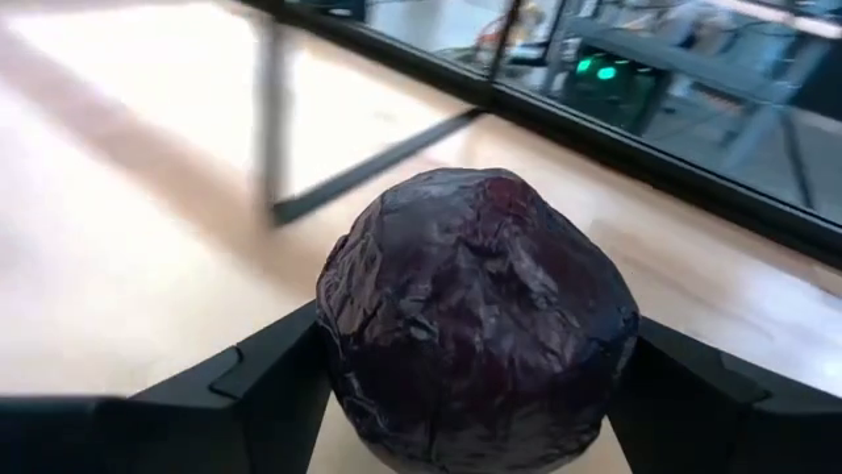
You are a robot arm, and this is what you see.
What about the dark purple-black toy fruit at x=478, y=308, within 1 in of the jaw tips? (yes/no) No
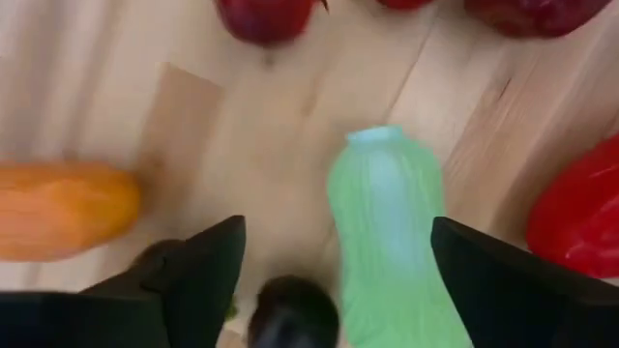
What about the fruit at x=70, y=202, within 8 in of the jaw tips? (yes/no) Yes
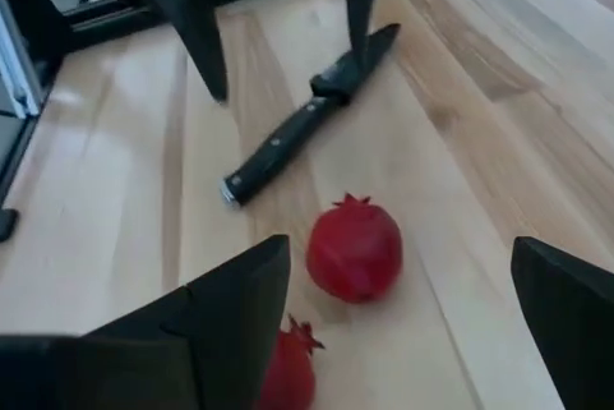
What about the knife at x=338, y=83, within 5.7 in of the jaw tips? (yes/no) No
